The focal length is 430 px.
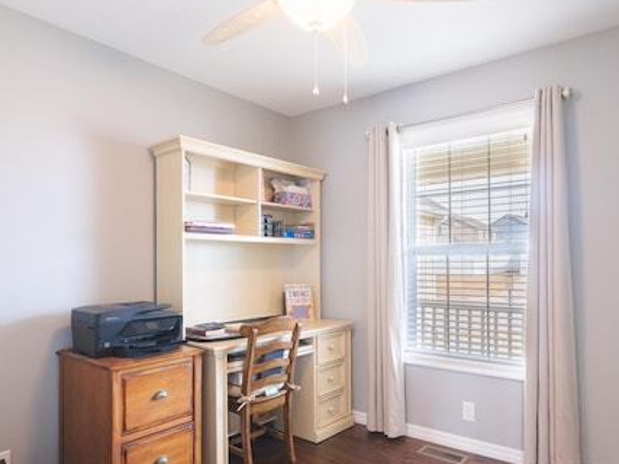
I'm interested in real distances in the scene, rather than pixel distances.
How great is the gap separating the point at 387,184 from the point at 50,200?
82.7 inches

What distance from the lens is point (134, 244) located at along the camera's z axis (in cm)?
269

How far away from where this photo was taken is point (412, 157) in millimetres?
3191

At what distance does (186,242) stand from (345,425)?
1794 millimetres

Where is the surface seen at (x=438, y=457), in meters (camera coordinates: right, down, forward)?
(0.83, 1.46, 2.64)

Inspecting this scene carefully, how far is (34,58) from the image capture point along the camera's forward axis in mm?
2348

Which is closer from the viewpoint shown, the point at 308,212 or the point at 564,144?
the point at 564,144

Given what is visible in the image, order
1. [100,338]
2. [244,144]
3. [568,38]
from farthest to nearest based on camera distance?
[244,144] → [568,38] → [100,338]

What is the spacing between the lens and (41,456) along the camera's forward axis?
2224 millimetres

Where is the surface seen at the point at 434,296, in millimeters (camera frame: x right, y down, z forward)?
(900, 472, 3031)

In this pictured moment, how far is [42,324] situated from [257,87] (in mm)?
2106

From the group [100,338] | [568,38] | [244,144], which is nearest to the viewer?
[100,338]

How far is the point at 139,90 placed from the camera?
2801 mm

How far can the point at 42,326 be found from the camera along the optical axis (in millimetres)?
2280

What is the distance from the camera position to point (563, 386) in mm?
2289

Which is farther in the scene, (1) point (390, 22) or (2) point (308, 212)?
(2) point (308, 212)

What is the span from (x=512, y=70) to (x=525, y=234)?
1033 mm

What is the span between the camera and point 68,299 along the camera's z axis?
2.39m

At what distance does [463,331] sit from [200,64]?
2493mm

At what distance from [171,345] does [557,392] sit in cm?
216

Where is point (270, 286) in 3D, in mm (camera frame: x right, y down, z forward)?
(-320, 455, 3491)

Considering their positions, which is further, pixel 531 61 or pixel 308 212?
pixel 308 212

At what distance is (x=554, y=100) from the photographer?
2.47m
